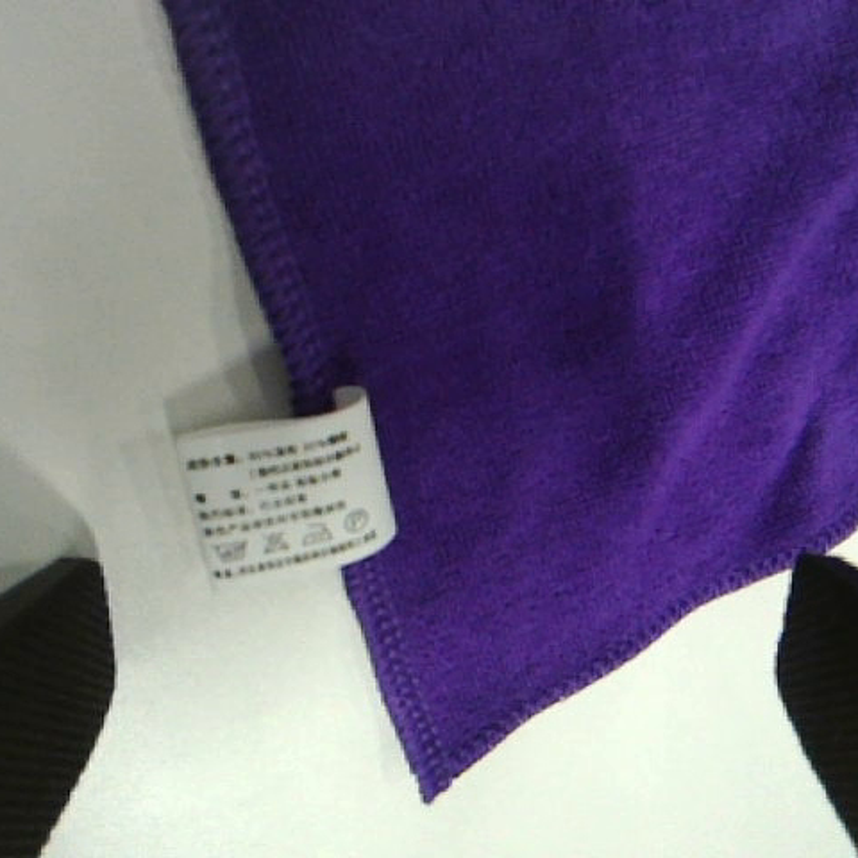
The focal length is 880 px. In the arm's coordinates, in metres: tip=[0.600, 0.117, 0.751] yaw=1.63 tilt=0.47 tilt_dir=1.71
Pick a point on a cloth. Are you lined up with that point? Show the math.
Cloth: pixel (628, 269)
Going straight down, the gripper lands at: (378, 546)
Gap right in the picture ≈ 0.046 m
Gap up in the picture ≈ 0.041 m
Picture right, in the arm's axes = (cos(yaw), sin(yaw)) = (cos(1.63), sin(1.63)) = (-0.059, 0.998)
Picture up, in the arm's axes = (-sin(yaw), cos(yaw)) = (-0.998, -0.059)
Move = gap right × picture right + gap up × picture up = 0.046 × (-0.059, 0.998) + 0.041 × (-0.998, -0.059) = (-0.044, 0.043) m
Goal = tip + move = (0.600, 0.117) + (-0.044, 0.043) = (0.556, 0.160) m
Length of the move = √((-0.044)² + 0.043²) = 0.062 m
Lined up (within 0.02 m)? 0.062 ≥ 0.02, so no
